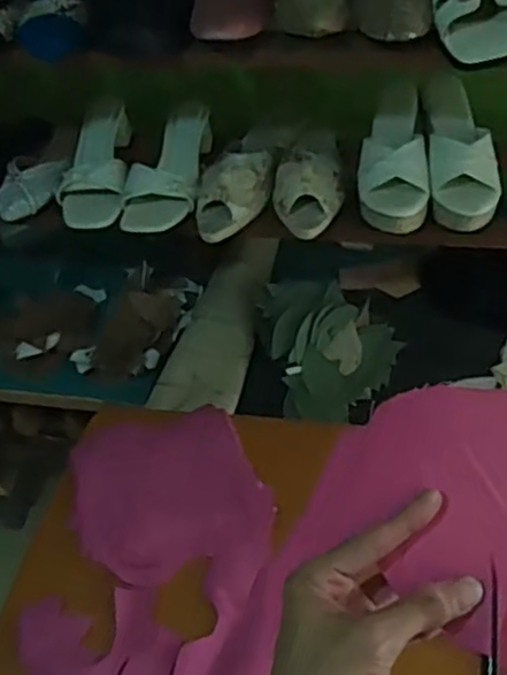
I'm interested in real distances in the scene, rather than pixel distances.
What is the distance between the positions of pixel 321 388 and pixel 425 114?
0.382 meters

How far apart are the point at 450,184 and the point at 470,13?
0.677 feet

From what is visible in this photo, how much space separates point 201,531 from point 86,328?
51.1 cm

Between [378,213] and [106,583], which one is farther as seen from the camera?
[378,213]

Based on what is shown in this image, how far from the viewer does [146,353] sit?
113.4cm

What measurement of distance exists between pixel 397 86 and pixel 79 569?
70.4 cm

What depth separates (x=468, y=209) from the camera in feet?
2.891

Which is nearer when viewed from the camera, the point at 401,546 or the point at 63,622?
the point at 401,546

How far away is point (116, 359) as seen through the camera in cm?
112.0

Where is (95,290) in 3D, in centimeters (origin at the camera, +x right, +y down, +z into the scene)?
(-26.3, -7.8, 125.6)

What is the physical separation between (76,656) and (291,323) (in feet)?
1.714

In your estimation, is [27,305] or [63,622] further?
[27,305]

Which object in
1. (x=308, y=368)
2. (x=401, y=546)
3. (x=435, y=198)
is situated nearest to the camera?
(x=401, y=546)

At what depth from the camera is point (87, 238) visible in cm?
127.0

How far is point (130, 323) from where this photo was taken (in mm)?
1128

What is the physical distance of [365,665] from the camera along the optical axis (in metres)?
0.359

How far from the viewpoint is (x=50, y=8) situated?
78.9cm

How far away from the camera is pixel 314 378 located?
105.6 centimetres

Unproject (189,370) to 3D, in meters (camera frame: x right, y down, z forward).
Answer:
(-0.092, 0.048, 1.068)

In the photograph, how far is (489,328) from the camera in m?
1.132

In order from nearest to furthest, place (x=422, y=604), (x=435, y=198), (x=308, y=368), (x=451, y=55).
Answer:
(x=422, y=604) < (x=451, y=55) < (x=435, y=198) < (x=308, y=368)

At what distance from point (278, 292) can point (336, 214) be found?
18.8 centimetres

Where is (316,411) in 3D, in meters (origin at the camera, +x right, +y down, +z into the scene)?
(0.088, 0.103, 1.042)
